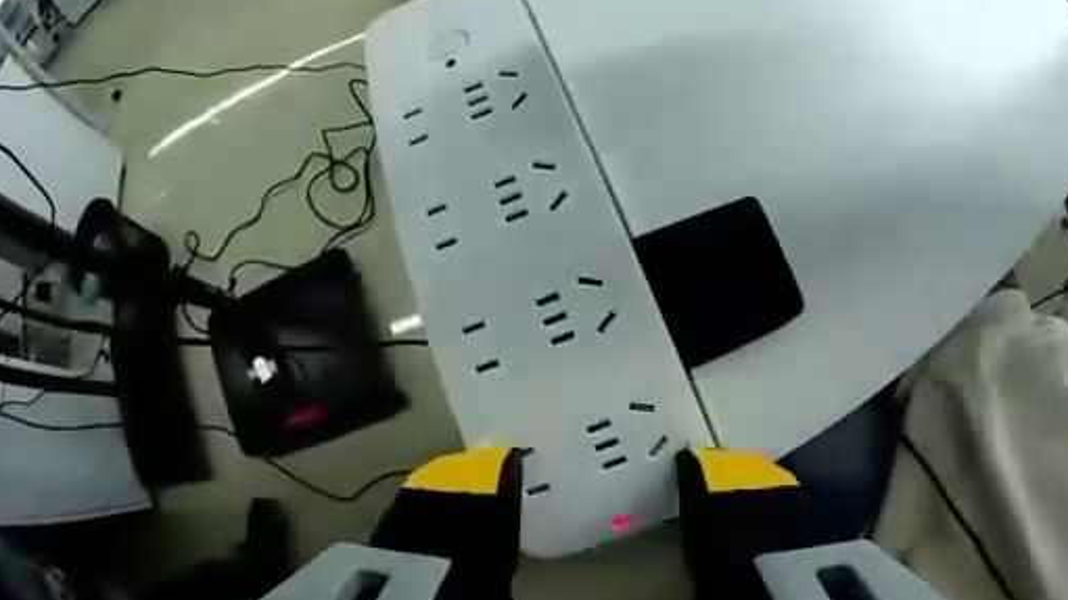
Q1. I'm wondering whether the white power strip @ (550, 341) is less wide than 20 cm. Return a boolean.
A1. True

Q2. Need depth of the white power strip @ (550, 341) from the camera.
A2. About 13.1 cm

